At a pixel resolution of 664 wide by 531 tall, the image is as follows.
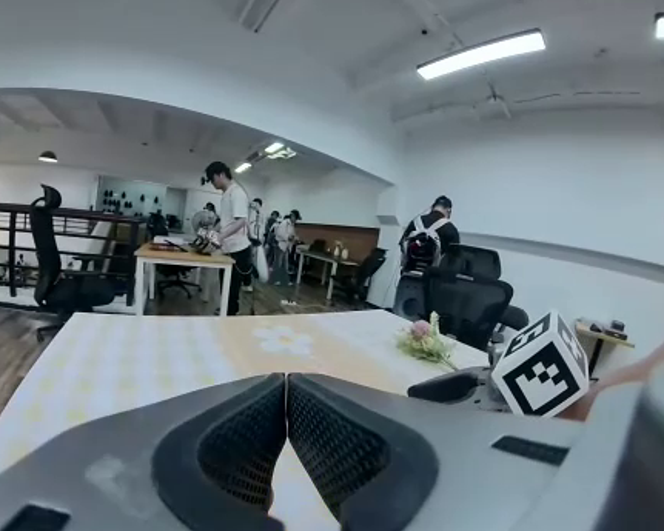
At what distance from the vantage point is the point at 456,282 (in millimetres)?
1282

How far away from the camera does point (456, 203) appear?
3103 mm

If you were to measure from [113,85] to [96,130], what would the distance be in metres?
3.616

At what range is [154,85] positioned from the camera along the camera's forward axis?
56.32 inches

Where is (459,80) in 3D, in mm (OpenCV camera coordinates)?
(1691, -2232, 2359)

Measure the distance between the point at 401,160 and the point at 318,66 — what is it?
191.3 cm

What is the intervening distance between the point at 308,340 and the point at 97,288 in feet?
4.929

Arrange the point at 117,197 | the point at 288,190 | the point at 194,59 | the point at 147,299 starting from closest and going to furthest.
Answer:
1. the point at 194,59
2. the point at 147,299
3. the point at 117,197
4. the point at 288,190

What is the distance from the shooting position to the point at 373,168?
3273mm

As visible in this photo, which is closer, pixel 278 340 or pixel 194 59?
pixel 278 340

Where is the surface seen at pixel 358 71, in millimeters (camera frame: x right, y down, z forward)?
(472, -2610, 2666)

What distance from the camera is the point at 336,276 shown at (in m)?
4.063

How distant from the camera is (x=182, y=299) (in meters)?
2.499

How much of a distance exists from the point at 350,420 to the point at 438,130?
162.61 inches

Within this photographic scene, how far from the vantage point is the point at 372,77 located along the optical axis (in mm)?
2579

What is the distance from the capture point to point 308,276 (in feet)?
17.297

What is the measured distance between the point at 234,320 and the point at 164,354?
0.891 feet

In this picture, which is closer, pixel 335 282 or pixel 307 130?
pixel 307 130

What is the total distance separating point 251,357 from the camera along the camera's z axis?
0.481 metres

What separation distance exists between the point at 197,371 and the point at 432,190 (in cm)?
369.7

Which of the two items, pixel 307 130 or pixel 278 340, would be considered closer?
pixel 278 340

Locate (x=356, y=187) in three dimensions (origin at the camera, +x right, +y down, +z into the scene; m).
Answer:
(0.517, -1.549, 4.553)

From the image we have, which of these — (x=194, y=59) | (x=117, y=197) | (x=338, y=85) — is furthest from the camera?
(x=117, y=197)
